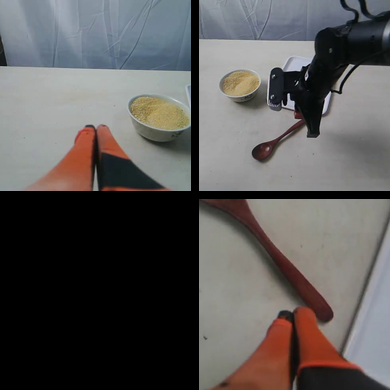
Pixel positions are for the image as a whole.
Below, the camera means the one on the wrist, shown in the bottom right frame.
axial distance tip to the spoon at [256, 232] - 0.084 metres
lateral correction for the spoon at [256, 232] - left
